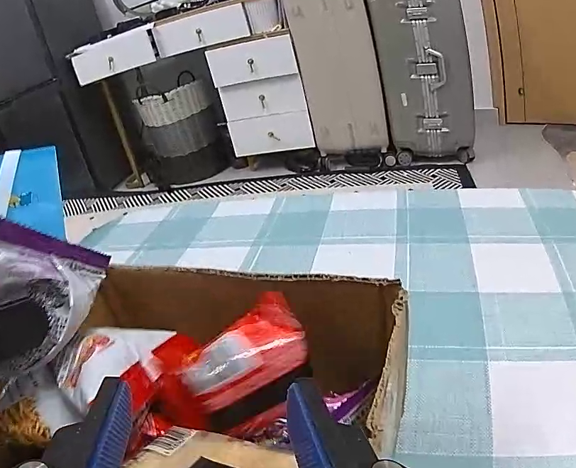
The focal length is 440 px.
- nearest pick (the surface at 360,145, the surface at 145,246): the surface at 145,246
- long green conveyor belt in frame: no
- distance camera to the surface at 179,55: 224.0 cm
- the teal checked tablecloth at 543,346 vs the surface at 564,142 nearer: the teal checked tablecloth at 543,346
